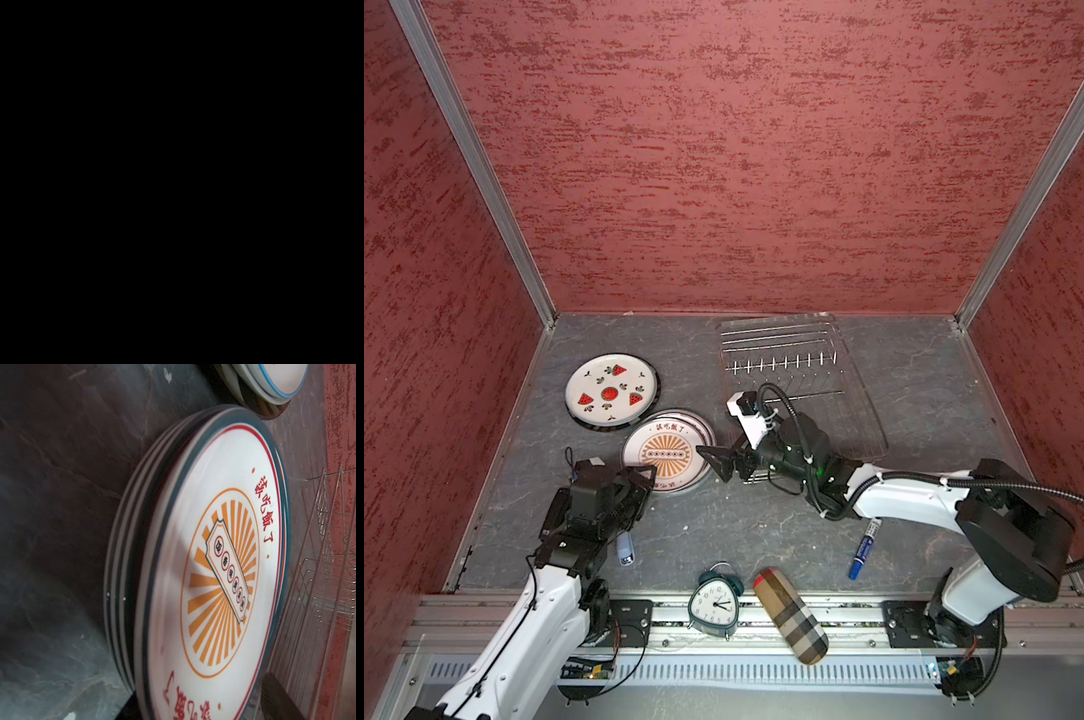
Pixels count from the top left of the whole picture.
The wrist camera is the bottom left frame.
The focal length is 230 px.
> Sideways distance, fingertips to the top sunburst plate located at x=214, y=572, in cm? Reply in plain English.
The lateral offset of the top sunburst plate located at x=214, y=572 from the gripper fingertips is 0.5 centimeters to the right.
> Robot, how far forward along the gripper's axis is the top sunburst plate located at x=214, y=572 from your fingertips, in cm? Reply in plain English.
The approach depth from the fingertips to the top sunburst plate located at x=214, y=572 is about 5.9 centimeters.
